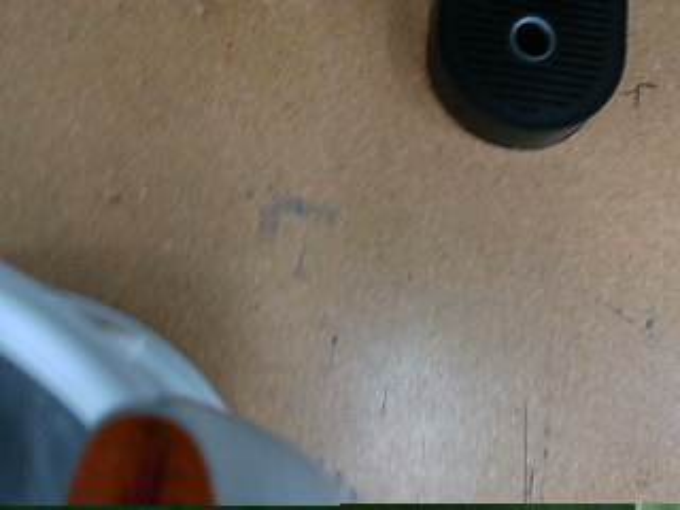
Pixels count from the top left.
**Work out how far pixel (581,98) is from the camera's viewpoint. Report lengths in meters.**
0.390 m

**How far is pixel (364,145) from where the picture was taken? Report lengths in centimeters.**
40.0 cm

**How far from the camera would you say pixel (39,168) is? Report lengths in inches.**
14.8 in

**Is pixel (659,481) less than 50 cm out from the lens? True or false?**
true

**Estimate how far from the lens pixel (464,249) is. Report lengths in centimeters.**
39.7 cm

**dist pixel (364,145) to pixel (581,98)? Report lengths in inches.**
5.2 in

